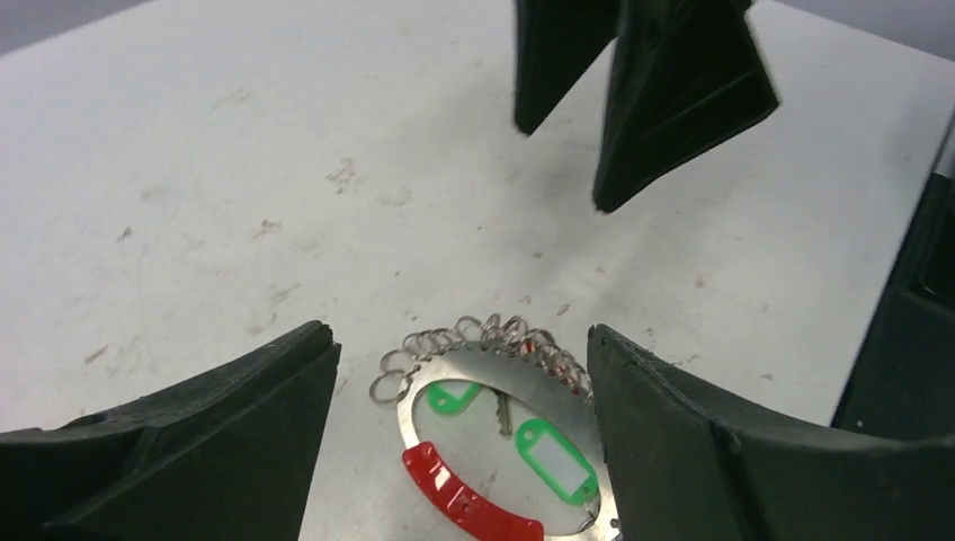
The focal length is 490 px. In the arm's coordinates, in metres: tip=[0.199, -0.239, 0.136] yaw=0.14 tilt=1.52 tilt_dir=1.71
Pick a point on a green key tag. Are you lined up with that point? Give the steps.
Green key tag: pixel (552, 455)
Spot straight below the gripper: (453, 455)
Error right in the image ≈ 0.052 m
Error up in the image ≈ 0.001 m
Image right, in the arm's axes = (cos(yaw), sin(yaw)) = (cos(0.14), sin(0.14)) = (0.990, 0.140)
Image up, in the arm's axes = (-sin(yaw), cos(yaw)) = (-0.140, 0.990)
Move = error right × image right + error up × image up = 0.052 × (0.990, 0.140) + 0.001 × (-0.140, 0.990) = (0.051, 0.008) m
Target = tip + move = (0.199, -0.239) + (0.051, 0.008) = (0.250, -0.231) m
Distance to move = √(0.051² + 0.008²) = 0.052 m
Lined up (within 0.02 m)? 0.052 ≥ 0.02, so no
